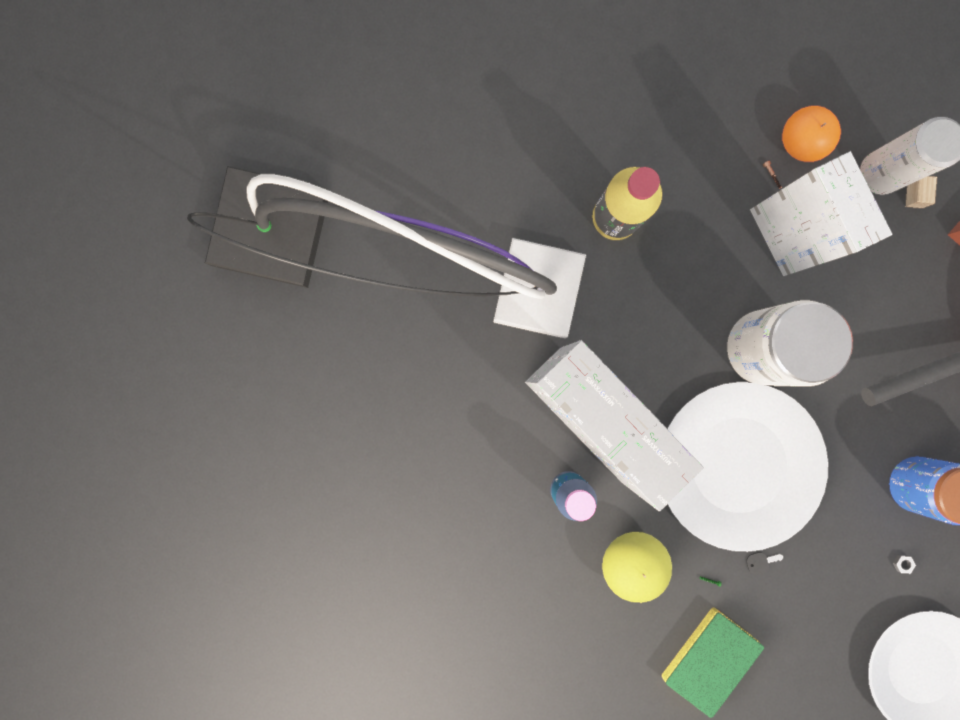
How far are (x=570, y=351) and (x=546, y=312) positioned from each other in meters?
0.184

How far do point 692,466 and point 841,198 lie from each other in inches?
11.71

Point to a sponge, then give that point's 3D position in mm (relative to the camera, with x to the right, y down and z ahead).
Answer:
[712,662], at (270, 351, 934)

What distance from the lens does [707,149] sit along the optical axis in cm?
97.3

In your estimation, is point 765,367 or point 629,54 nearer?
point 765,367

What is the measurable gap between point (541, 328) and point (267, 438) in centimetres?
35.4

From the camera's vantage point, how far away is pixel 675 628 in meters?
0.961

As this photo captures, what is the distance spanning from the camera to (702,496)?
95.9 cm

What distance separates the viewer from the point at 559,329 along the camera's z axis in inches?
36.90

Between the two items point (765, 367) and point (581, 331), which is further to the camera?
point (581, 331)

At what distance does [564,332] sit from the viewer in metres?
0.937

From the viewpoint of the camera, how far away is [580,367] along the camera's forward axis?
2.493ft

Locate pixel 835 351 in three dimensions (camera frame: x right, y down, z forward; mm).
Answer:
(362, -9, 820)

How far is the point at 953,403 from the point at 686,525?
14.00 inches

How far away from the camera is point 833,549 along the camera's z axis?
0.962 meters

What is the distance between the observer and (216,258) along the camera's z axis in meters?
0.940

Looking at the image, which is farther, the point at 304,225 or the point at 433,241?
the point at 304,225

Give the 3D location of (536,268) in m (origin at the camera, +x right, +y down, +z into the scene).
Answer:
(0.066, -0.107, 0.939)
